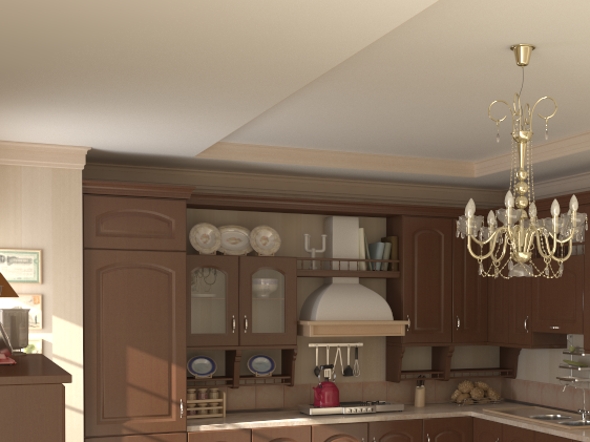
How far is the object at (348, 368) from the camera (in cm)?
683.4
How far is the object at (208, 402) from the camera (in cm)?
621.9
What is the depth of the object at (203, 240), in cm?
618.0
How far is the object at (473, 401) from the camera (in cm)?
711.4
